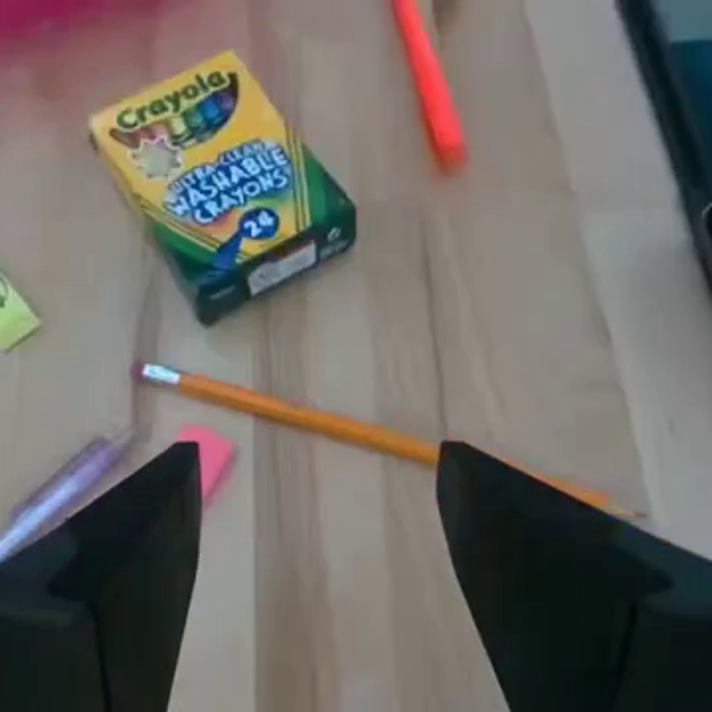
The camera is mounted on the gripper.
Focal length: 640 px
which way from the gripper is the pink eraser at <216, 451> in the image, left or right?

left

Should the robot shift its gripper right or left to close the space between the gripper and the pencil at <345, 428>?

right

